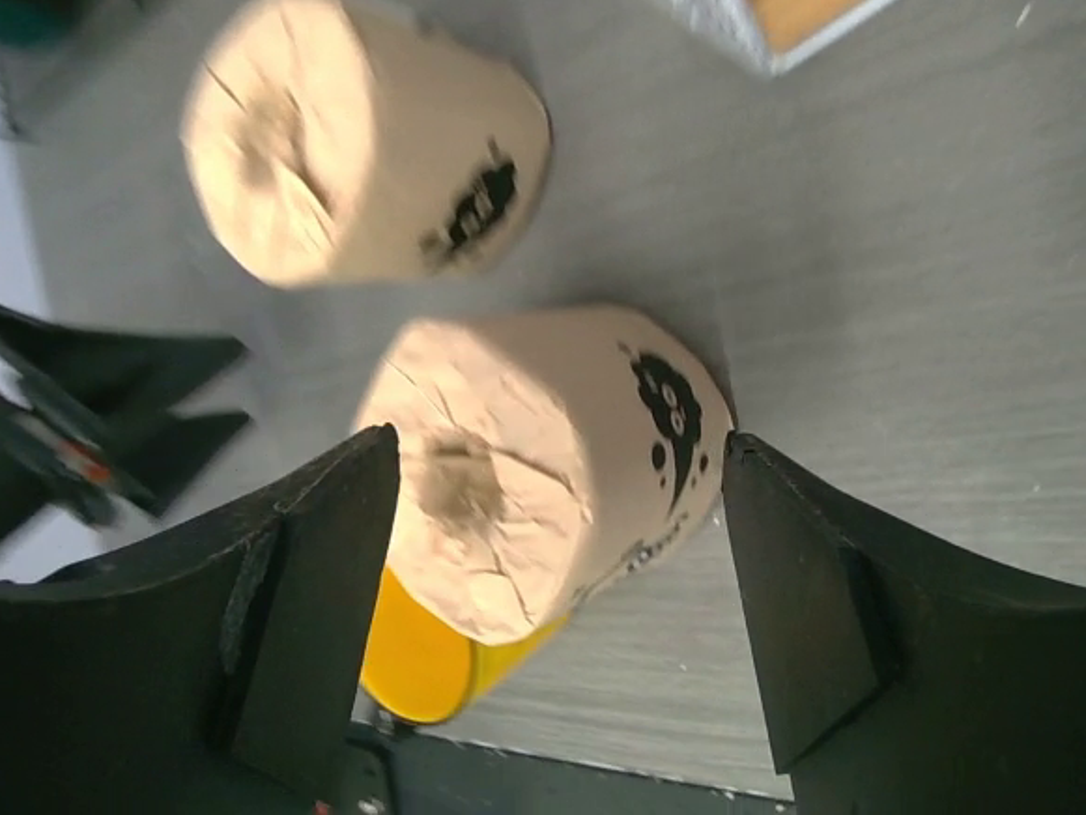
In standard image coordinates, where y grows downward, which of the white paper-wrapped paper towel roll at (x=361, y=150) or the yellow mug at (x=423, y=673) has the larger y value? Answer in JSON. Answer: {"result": "the yellow mug"}
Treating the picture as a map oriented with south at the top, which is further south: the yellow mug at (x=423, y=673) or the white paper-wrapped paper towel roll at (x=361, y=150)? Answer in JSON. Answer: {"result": "the white paper-wrapped paper towel roll"}
